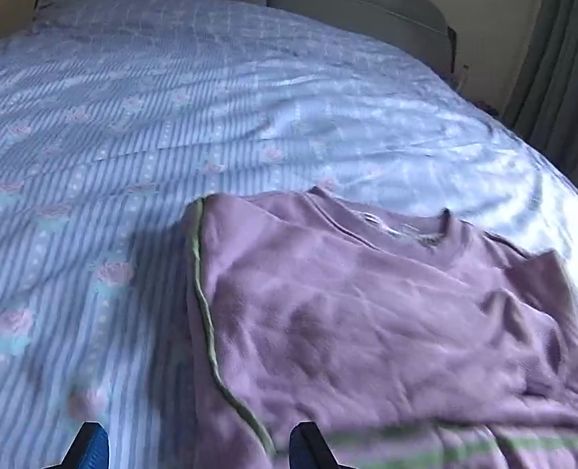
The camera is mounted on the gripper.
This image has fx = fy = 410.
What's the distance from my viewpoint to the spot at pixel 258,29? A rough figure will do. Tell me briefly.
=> Around 45 inches.
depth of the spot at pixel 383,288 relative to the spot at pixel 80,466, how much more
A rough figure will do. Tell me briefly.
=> Roughly 7 inches.
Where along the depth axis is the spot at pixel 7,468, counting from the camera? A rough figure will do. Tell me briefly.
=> Approximately 5 inches.
